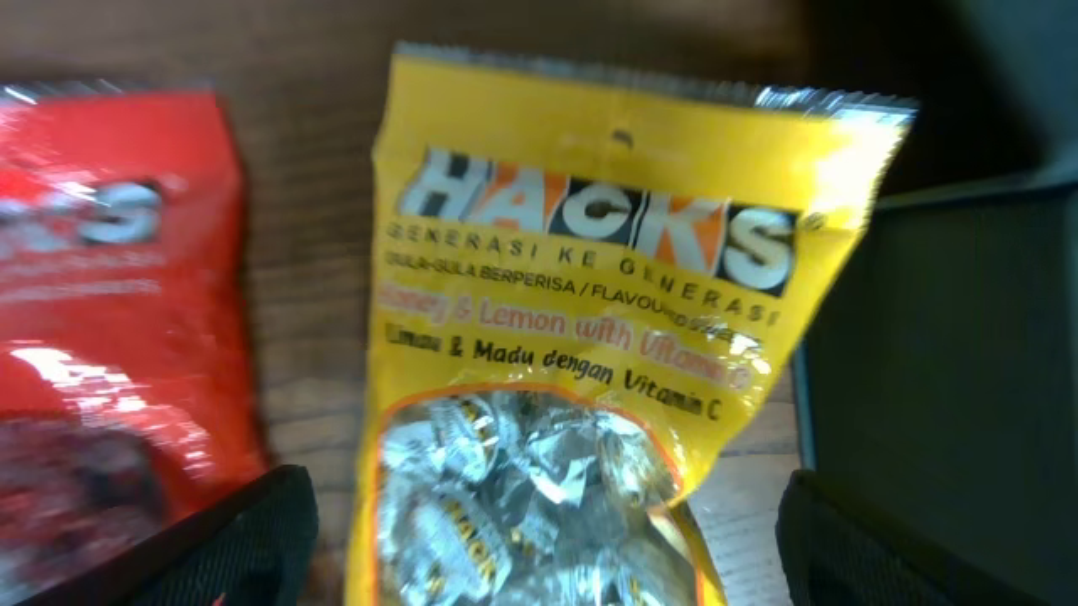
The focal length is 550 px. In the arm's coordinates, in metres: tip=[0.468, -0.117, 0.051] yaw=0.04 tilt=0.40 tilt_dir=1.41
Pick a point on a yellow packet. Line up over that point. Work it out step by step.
Yellow packet: pixel (624, 209)
Where the gripper would land: (529, 450)
Error right in the picture ≈ 0.020 m
Error up in the picture ≈ 0.052 m
Picture right, in the arm's axes = (cos(yaw), sin(yaw)) = (cos(0.04), sin(0.04)) = (0.999, 0.040)
Picture up, in the arm's axes = (-sin(yaw), cos(yaw)) = (-0.040, 0.999)
Move = error right × picture right + error up × picture up = 0.020 × (0.999, 0.040) + 0.052 × (-0.040, 0.999) = (0.018, 0.053) m
Goal = tip + move = (0.468, -0.117) + (0.018, 0.053) = (0.486, -0.064) m
Length of the move = √(0.018² + 0.053²) = 0.056 m
Already lined up (within 0.02 m)? 0.056 ≥ 0.02, so no
